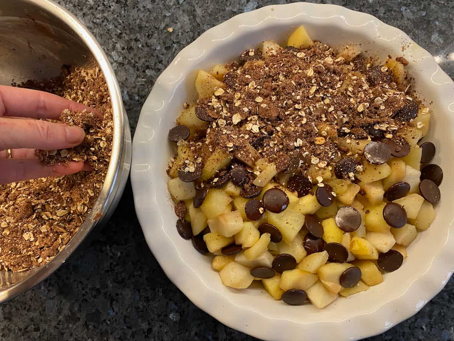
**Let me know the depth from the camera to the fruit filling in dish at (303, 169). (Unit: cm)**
It's roughly 34.8 cm from the lens.

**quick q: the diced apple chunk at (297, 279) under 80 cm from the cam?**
yep

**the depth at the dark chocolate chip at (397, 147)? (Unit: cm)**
Maybe 34.5 cm.

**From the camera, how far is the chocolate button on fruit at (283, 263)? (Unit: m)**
Its depth is about 0.344 m.

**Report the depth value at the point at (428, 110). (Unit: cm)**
Estimated at 36.2 cm.

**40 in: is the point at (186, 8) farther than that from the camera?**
nope

